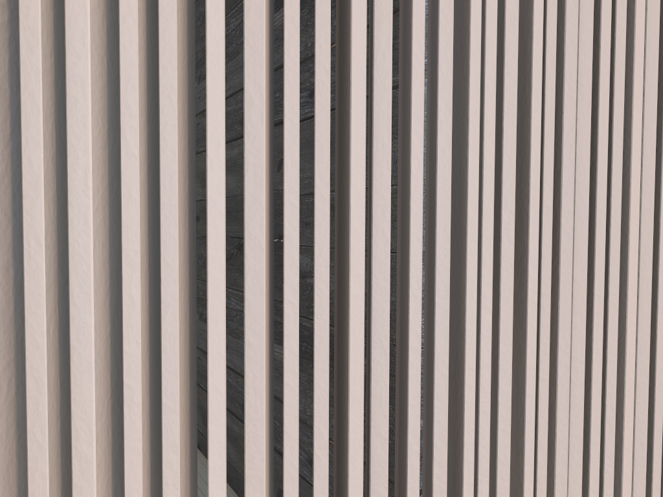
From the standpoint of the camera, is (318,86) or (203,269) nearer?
(318,86)

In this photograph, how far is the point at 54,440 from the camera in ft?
1.23

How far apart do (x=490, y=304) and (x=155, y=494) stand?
13.1 inches

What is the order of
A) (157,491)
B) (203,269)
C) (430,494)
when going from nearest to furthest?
(157,491) → (430,494) → (203,269)

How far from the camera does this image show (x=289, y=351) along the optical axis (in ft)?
1.46

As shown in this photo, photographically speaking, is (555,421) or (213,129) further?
(555,421)

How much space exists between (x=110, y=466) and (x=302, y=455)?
1.30 metres

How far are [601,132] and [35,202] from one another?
553mm

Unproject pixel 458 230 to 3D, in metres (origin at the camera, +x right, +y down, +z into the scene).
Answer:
(0.12, -0.02, 0.55)

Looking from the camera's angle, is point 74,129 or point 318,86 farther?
point 318,86

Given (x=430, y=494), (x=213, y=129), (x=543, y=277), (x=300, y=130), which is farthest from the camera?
(x=300, y=130)

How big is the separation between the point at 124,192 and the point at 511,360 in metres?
0.39

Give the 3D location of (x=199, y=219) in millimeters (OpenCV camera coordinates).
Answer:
(-558, -125, 2434)

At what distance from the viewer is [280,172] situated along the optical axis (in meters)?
1.72

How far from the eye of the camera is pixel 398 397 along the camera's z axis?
0.55 metres

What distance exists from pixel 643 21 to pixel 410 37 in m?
0.33

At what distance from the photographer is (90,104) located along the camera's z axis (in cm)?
37

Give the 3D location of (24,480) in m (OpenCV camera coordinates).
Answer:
(-0.21, 0.16, 0.39)

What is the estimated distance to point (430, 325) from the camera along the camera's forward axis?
1.79 feet

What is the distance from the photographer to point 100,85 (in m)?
0.38

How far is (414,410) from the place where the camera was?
1.67 ft

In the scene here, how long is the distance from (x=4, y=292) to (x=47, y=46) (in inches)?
6.2

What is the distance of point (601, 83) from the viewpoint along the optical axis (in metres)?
0.62
